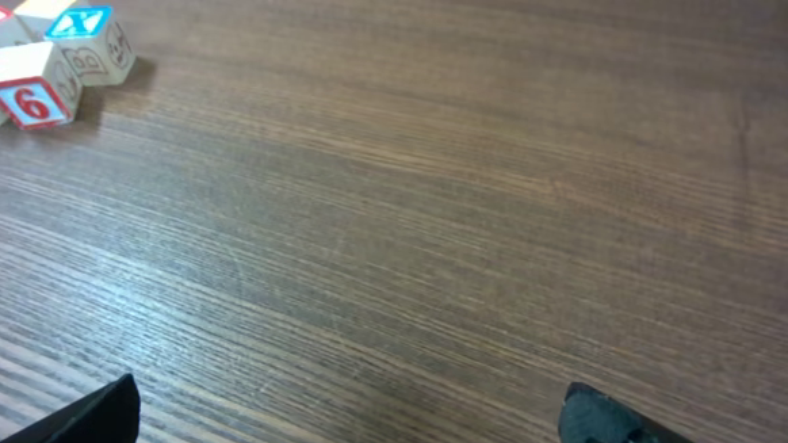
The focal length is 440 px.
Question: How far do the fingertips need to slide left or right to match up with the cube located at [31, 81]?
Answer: 15.7 cm to the left, approximately.

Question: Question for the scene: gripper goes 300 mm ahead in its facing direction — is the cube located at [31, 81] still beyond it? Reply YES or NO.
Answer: NO

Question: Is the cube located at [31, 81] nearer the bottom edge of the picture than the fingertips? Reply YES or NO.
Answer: NO.

